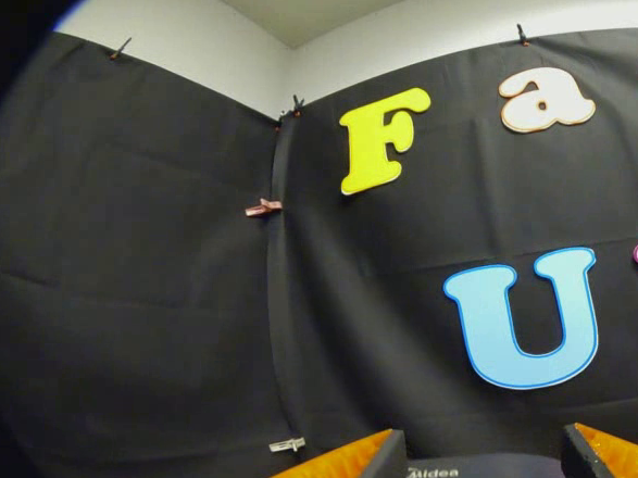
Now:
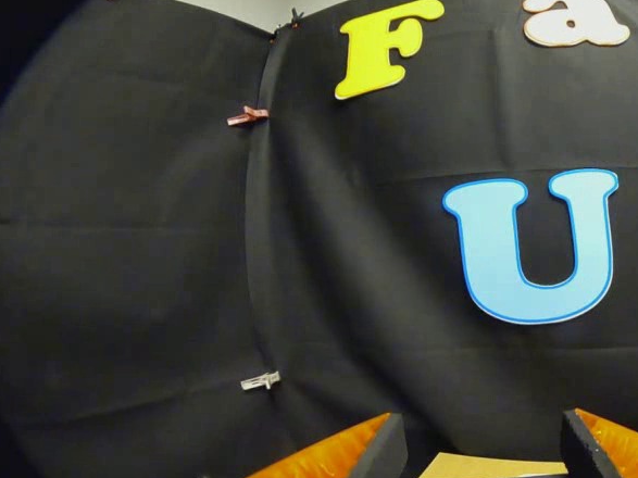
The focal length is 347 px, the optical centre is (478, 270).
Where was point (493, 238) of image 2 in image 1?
[490, 318]
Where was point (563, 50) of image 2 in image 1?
[537, 134]
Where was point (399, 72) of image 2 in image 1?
[396, 168]
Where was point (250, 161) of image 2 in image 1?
[269, 251]
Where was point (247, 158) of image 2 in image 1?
[266, 247]
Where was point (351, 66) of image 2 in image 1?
[353, 162]
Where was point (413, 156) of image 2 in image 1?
[415, 248]
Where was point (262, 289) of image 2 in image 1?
[286, 365]
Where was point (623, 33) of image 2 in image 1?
[589, 108]
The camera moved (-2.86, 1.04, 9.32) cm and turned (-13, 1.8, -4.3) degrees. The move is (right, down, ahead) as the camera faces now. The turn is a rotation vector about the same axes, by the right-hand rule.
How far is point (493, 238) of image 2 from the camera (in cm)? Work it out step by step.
Same point in image 1: (490, 318)
Lens distortion: too large to triangulate
Estimated depth: about 64.9 cm
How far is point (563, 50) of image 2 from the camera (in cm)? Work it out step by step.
Same point in image 1: (537, 134)
Lens distortion: too large to triangulate
Estimated depth: about 57.5 cm
